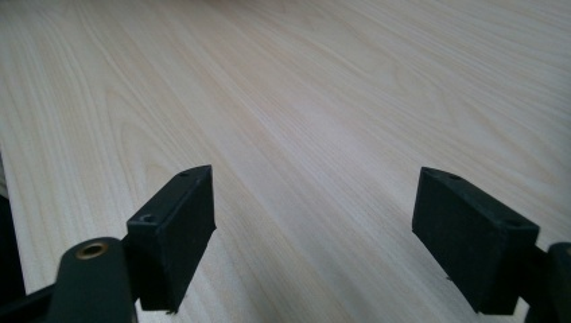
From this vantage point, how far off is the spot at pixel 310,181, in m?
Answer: 0.158 meters.
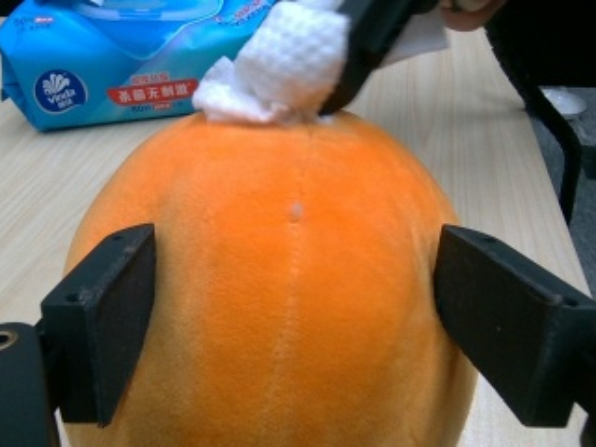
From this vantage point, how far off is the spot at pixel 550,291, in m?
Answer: 0.070 meters.
